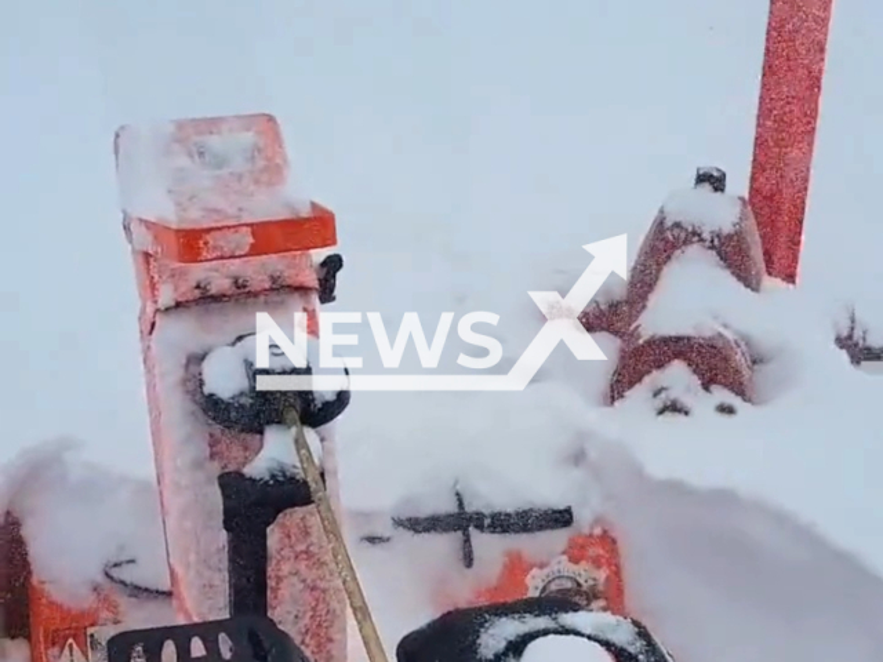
the spot at pixel (827, 21) observed depth: 3.03 m.
the dark cross-shaped object in snow compared to the spot at pixel (356, 250), nearer: The dark cross-shaped object in snow.
estimated depth of the spot at pixel (577, 116): 3.30 m.
